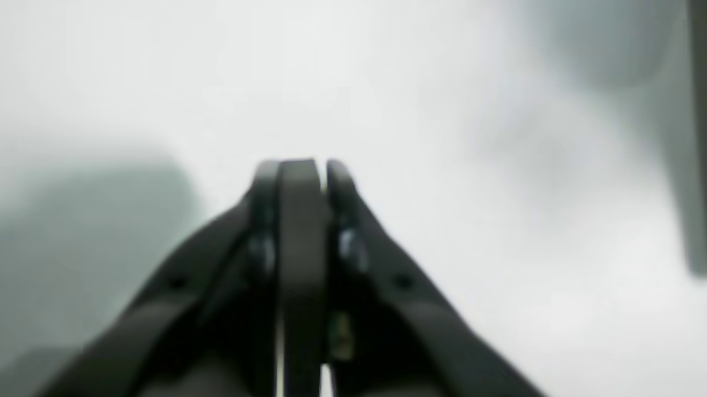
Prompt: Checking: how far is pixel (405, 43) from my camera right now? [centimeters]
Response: 15.3

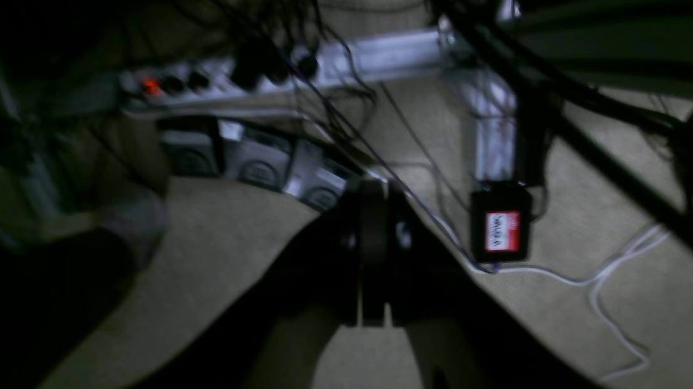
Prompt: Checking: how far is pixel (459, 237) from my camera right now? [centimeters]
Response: 64.0

